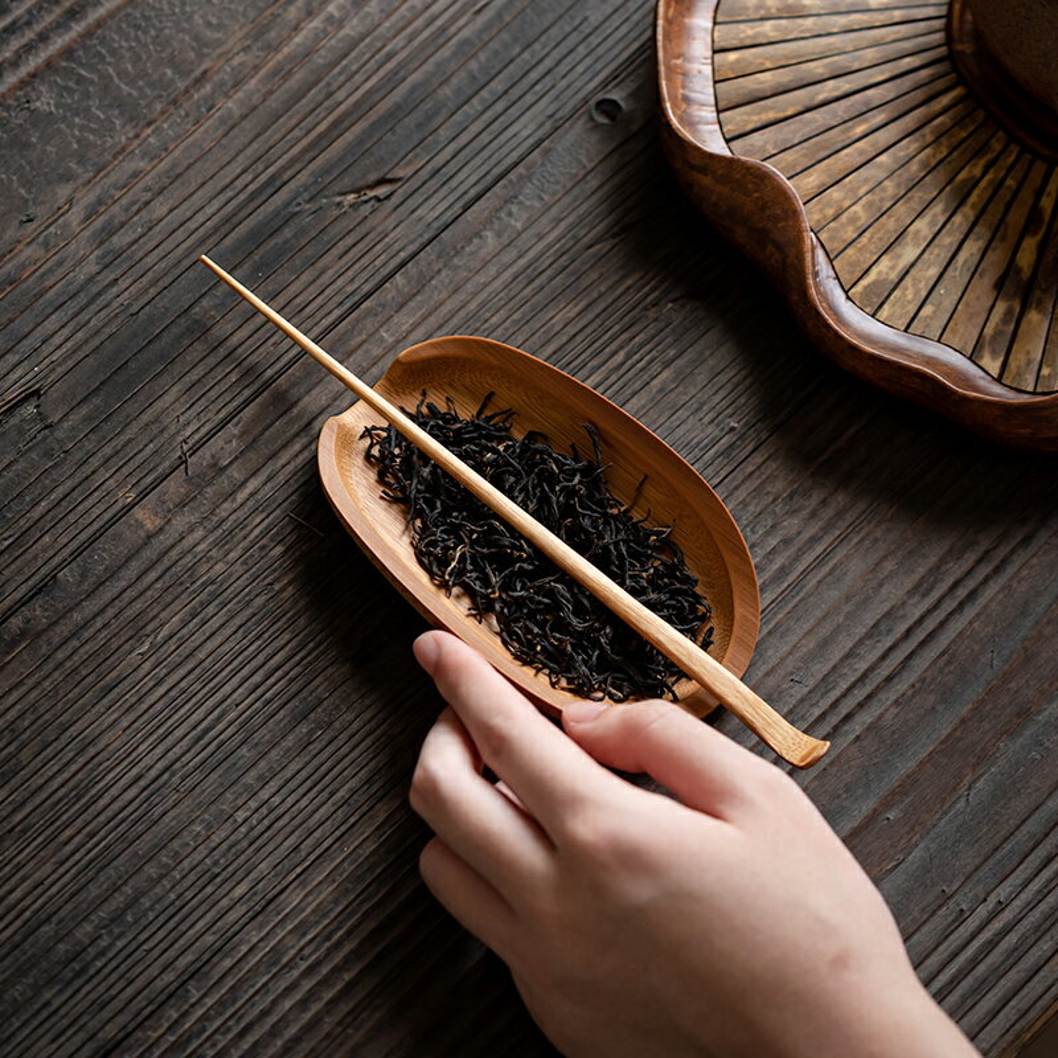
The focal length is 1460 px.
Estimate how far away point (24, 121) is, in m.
0.361
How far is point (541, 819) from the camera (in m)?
0.297
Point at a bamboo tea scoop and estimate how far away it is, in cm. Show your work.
Location: (570, 564)
Opposite edges: (205, 257), (813, 759)
Size in the image = √((813 - 205)² + (759 - 257)²) = 788 px
Real size ≈ 17.4 cm
Depth = focal length × real size / size in the image = 1460 × 17.4 / 788 = 32.2 cm
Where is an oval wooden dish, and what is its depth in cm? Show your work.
Location: (564, 429)
Opposite edges: (349, 409), (754, 587)
Size in the image = √((754 - 349)² + (587 - 409)²) = 442 px
Real size ≈ 10.3 cm
Depth = focal length × real size / size in the image = 1460 × 10.3 / 442 = 34.0 cm
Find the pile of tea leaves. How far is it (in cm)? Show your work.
Location: (523, 569)
Opposite edges: (369, 426), (681, 675)
Size in the image = √((681 - 369)² + (675 - 426)²) = 399 px
Real size ≈ 9.2 cm
Depth = focal length × real size / size in the image = 1460 × 9.2 / 399 = 33.7 cm
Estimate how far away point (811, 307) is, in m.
0.337
